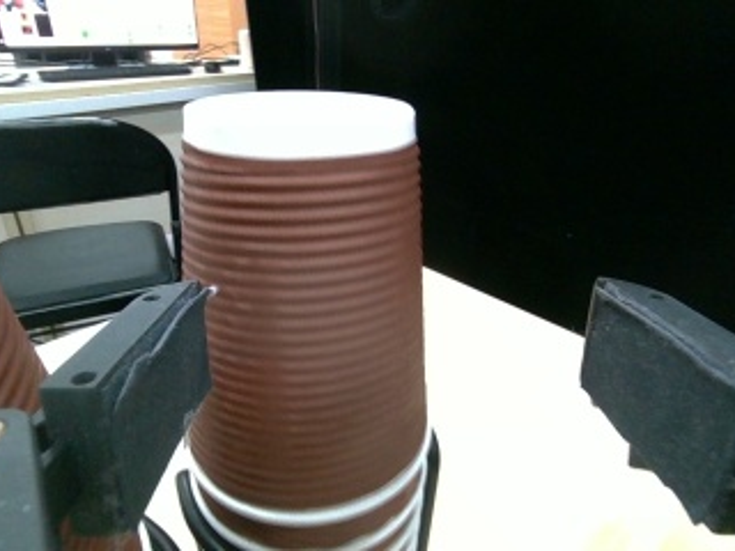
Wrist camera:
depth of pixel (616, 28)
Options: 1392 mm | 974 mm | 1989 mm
974 mm
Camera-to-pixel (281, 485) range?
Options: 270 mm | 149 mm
149 mm
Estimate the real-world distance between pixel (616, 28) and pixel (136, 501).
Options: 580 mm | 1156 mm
1156 mm
